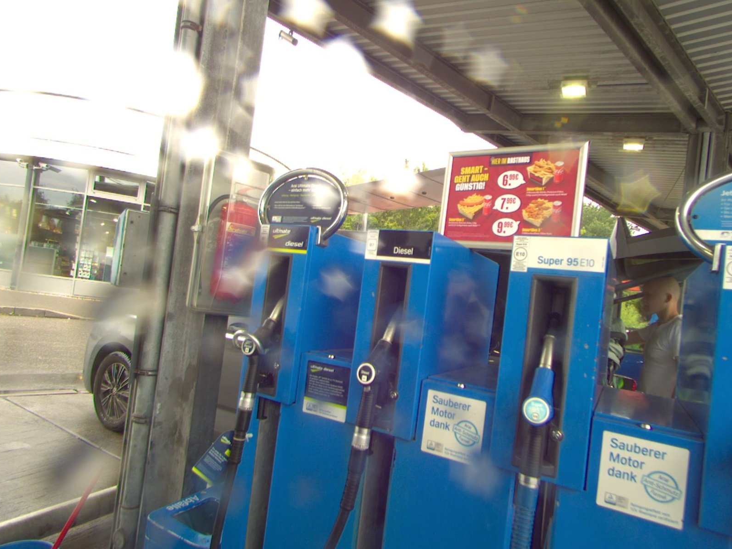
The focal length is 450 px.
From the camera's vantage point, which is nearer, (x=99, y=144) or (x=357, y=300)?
(x=357, y=300)

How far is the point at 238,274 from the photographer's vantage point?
1.75m

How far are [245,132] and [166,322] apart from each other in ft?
7.40

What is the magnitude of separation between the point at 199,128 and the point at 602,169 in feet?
5.34

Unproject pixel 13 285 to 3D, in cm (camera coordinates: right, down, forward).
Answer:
(-991, 29, 1273)

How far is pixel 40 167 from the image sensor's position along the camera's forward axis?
13.0 metres

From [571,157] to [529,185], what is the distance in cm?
14

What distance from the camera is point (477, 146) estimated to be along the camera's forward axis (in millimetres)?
1279

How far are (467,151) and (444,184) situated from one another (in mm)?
117

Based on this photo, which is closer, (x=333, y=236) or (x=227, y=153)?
(x=333, y=236)

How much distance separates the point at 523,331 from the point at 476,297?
3.02ft

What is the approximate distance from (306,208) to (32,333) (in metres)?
8.56

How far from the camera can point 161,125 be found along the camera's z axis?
7.01 ft

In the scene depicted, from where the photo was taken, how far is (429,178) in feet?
4.06

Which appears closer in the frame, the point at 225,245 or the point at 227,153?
the point at 225,245

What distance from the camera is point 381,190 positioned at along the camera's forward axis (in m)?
14.0

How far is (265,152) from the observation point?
197cm

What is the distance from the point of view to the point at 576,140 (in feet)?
4.14

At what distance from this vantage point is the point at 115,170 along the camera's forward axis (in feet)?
43.5

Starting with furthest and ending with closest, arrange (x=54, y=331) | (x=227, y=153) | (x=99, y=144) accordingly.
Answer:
1. (x=99, y=144)
2. (x=54, y=331)
3. (x=227, y=153)

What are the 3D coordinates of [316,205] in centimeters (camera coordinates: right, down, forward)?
(-16, -21, 147)

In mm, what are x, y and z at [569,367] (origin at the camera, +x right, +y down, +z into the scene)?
(990, 435, 2177)

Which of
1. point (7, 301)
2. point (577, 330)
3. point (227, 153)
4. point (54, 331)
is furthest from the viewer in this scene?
point (7, 301)
